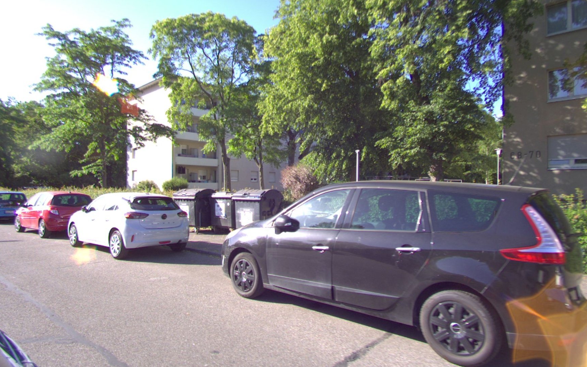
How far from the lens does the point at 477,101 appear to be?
1160 cm

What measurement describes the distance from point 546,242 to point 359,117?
39.3 feet

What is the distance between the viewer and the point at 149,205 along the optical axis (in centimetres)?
764

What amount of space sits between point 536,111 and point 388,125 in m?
6.28

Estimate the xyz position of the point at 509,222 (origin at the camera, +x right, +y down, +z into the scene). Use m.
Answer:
(1.84, 0.32, 2.98)

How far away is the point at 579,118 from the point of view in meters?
14.1

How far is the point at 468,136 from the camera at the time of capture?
11.7 m

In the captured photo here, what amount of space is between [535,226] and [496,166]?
41.2 metres

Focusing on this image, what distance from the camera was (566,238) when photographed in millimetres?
2797

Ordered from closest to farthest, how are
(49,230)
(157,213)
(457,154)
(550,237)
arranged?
1. (550,237)
2. (157,213)
3. (49,230)
4. (457,154)

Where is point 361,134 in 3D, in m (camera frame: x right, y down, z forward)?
(2.85, -2.02, 14.29)

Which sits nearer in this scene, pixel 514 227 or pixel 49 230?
pixel 514 227

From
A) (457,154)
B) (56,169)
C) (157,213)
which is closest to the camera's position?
(157,213)

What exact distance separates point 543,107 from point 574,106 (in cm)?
101

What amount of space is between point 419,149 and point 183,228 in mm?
8106

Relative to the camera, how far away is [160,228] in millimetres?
7511

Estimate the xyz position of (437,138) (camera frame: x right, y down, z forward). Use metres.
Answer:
(4.86, -1.47, 11.65)

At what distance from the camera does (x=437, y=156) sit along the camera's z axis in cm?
1157

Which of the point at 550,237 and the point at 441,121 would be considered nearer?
the point at 550,237

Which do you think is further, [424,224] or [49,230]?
[49,230]

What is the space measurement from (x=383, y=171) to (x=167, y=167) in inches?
1047

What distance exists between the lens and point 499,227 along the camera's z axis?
2973 millimetres

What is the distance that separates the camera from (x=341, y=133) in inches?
553
